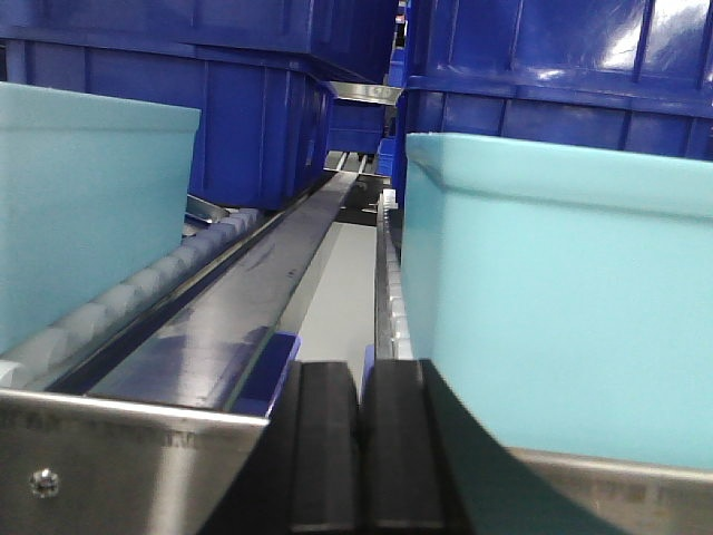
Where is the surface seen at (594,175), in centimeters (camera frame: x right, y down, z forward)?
(7.7, -2.4, 18.0)

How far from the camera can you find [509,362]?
20.3 cm

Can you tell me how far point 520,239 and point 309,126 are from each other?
555mm

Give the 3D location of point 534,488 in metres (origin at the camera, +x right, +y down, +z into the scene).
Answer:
(0.022, 0.030, 0.071)

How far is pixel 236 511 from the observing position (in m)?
0.070

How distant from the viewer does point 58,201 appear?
267 millimetres

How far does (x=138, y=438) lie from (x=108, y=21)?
540 millimetres

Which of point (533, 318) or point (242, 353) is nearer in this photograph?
point (533, 318)

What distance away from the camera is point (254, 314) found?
0.298m

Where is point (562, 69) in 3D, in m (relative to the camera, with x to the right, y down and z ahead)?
(0.213, -0.188, 0.578)

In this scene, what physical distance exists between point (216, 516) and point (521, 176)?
145mm

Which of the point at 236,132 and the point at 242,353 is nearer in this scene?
the point at 242,353

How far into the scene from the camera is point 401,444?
86 millimetres

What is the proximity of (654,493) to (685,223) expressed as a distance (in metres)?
0.101

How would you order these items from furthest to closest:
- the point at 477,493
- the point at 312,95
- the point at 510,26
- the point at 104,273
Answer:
the point at 312,95
the point at 510,26
the point at 104,273
the point at 477,493

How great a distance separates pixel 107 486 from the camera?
18.9 centimetres

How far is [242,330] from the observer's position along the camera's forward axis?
10.86 inches

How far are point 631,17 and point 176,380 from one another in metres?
0.561

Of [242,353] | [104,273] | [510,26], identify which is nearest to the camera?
[242,353]

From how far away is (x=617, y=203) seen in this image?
0.183 metres

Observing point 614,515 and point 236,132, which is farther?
point 236,132

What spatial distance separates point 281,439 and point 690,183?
0.157 metres

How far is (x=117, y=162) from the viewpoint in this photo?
1.033ft
